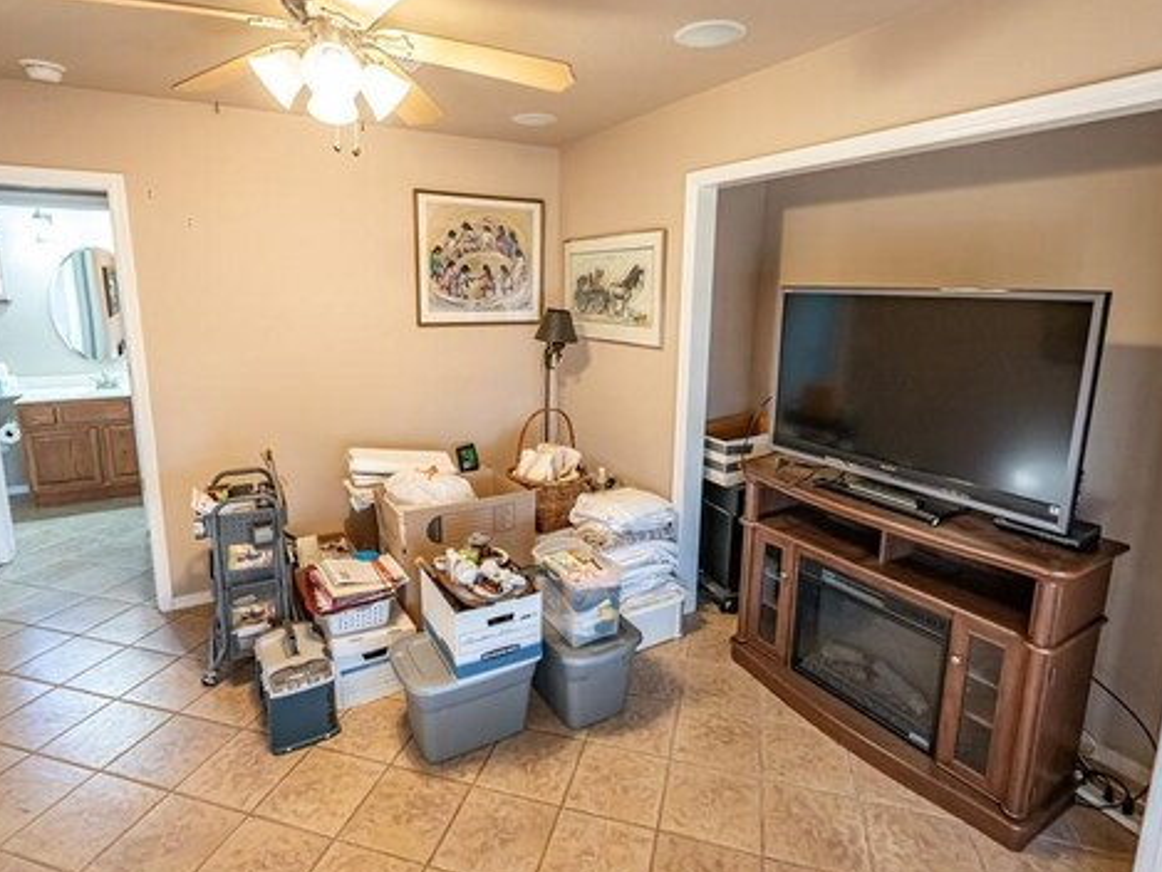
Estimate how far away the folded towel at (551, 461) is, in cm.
325.8
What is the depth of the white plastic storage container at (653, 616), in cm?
287.4
